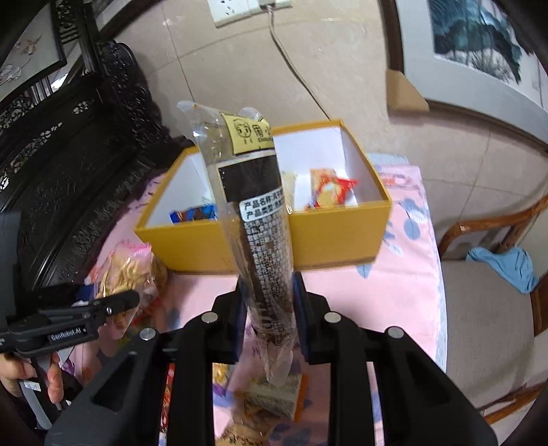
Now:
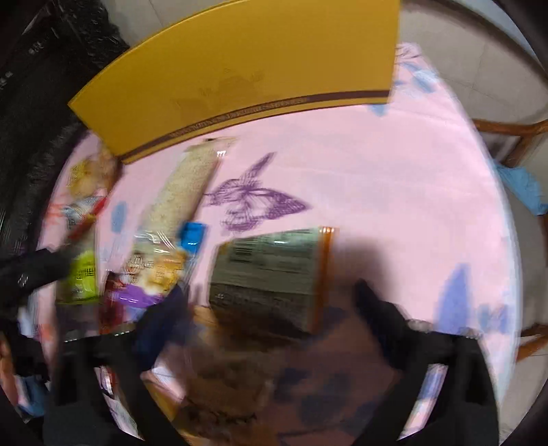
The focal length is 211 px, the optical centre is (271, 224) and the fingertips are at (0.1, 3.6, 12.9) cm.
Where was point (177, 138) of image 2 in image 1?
[221, 274]
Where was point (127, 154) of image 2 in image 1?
[178, 271]
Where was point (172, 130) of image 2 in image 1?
[219, 269]
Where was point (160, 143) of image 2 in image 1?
[207, 272]
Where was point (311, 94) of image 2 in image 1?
[314, 264]
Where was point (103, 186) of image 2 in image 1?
[154, 285]
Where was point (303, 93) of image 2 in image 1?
[309, 263]
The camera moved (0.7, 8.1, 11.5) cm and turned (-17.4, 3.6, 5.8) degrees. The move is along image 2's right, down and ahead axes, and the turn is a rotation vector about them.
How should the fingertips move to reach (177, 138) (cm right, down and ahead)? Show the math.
Match in image 1: (221, 274)
Lens distortion: too large to triangulate
Estimated depth ≈ 19.6 cm
Right of the camera ≈ -10.1 cm
Down from the camera ≈ -9.3 cm
From the fingertips = (right, down, depth) − fingertips = (-10.1, -9.3, 19.6) − (0.1, 3.6, 12.9) = (-10.2, -12.9, 6.7) cm
Would the fingertips close on that exact spot? no
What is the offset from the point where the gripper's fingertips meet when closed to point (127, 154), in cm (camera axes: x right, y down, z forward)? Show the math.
Match in image 1: (178, 271)
Lens distortion: too large to triangulate
Estimated depth ≈ 20.1 cm
Right of the camera ≈ -17.5 cm
Down from the camera ≈ -8.5 cm
From the fingertips = (right, down, depth) − fingertips = (-17.5, -8.5, 20.1) − (0.1, 3.6, 12.9) = (-17.6, -12.1, 7.2) cm
Would the fingertips close on that exact spot? no
